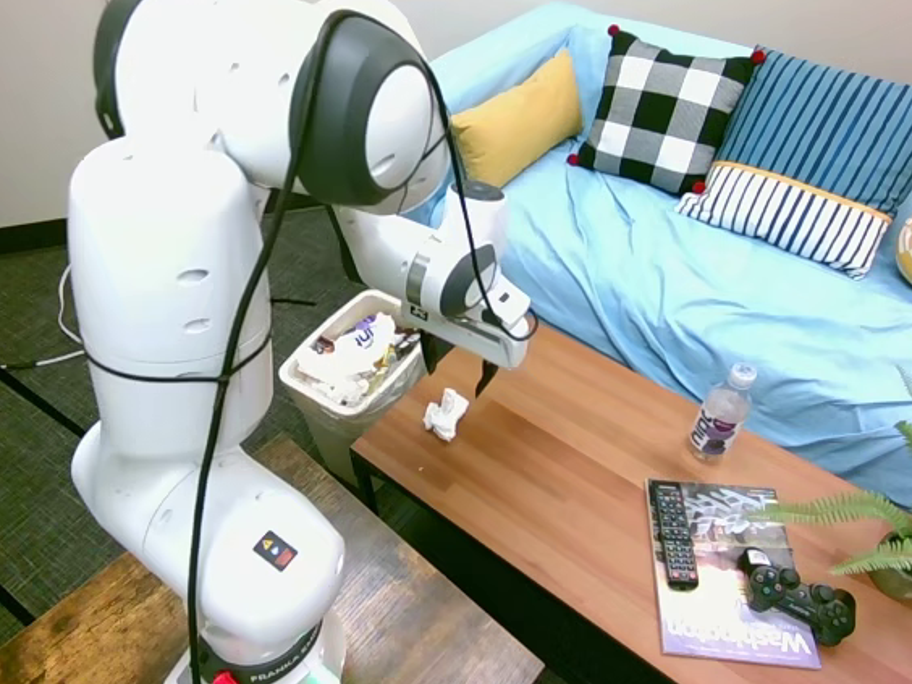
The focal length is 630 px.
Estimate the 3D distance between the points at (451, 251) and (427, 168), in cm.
20.4
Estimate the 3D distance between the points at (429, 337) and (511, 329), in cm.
16.1
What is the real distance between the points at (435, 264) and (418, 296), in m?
0.048
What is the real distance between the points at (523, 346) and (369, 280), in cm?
24.8
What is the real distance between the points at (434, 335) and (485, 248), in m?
0.238
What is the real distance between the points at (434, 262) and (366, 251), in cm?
8.7
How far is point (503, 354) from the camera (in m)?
0.897
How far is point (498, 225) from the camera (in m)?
0.788
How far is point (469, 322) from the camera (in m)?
0.903
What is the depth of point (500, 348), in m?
0.894
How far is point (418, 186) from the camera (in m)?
0.547
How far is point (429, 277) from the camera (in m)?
0.733
